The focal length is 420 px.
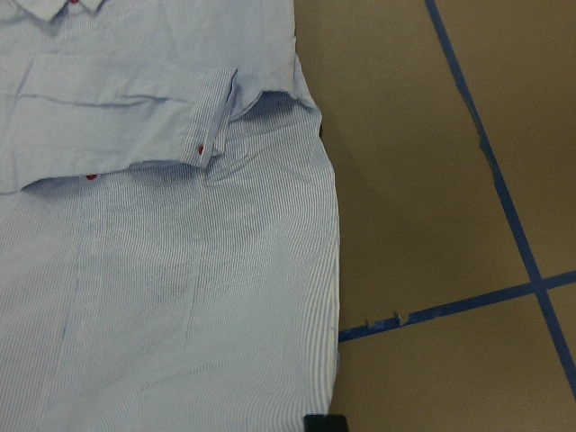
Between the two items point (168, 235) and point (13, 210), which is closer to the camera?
point (168, 235)

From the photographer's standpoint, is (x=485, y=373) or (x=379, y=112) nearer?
(x=485, y=373)

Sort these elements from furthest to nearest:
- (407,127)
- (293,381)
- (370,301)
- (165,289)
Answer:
(407,127) → (370,301) → (165,289) → (293,381)

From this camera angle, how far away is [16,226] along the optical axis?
1.279ft

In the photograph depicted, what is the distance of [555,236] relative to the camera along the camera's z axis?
1.234 ft

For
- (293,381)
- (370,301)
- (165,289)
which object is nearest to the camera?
(293,381)

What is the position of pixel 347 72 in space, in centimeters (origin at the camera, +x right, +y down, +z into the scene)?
(6.3, -15.3, 44.9)

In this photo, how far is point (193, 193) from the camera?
372 millimetres

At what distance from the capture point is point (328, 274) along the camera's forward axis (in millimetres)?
303

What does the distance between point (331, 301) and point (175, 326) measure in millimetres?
131

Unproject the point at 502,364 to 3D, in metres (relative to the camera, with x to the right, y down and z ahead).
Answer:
(0.184, 0.129, 0.359)

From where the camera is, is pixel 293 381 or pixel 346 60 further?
pixel 346 60

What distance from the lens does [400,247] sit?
40.1 cm

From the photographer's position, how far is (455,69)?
432mm

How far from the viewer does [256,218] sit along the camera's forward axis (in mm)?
363

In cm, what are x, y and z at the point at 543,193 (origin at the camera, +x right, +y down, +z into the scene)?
(23.7, -1.9, 38.8)

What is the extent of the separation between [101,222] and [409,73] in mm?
341

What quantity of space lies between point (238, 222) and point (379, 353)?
17.3 cm

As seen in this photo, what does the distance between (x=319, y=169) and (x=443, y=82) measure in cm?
17.5

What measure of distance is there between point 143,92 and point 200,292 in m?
0.201

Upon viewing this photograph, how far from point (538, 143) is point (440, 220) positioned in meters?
0.120

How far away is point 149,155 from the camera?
1.237ft

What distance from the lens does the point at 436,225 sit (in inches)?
15.78
